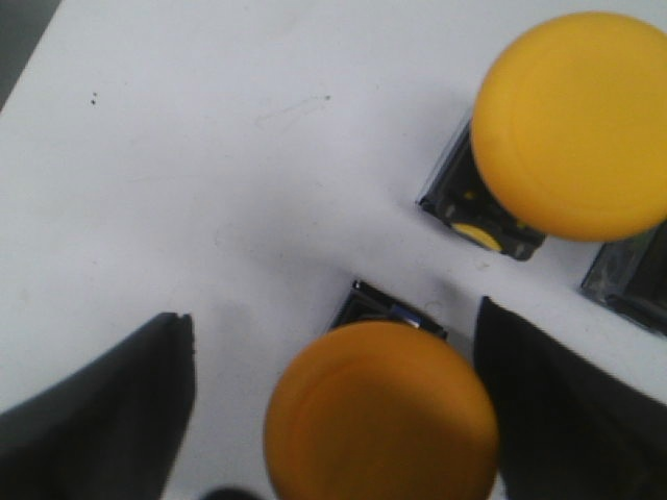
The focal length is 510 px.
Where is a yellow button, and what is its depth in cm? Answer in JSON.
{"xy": [380, 416], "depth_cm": 8.1}
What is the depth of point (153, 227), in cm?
16.1
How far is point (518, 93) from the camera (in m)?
0.08
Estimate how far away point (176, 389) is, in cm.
10.5
